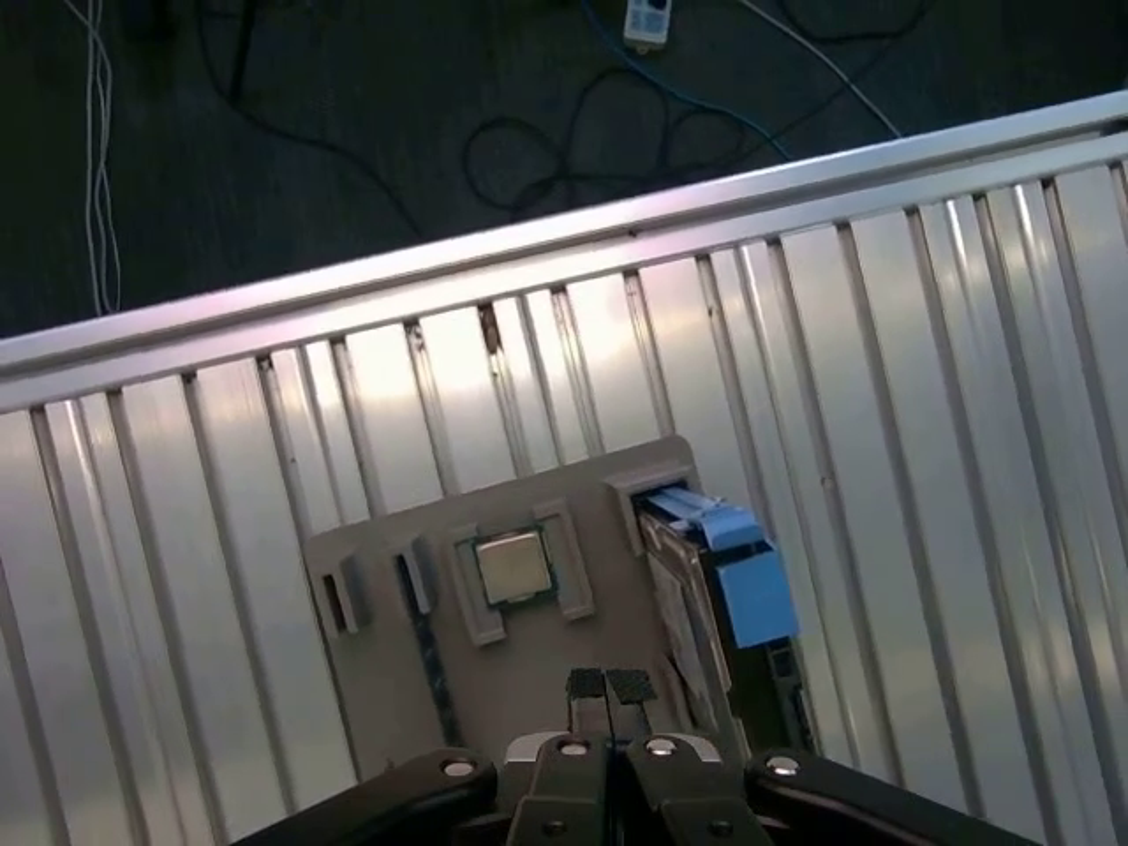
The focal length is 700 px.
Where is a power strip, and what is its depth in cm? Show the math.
Position in the image: (644, 39)
Edge pixels: (624, 26), (668, 26)
Size in pixels = 668 - 624 = 44 px
Real size: about 7.6 cm
Depth = focal length * real size / size in pixels = 700 * 7.6 / 44 = 120.9 cm
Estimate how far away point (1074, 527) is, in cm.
38.2
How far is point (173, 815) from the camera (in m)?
0.363
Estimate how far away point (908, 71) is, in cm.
124.6
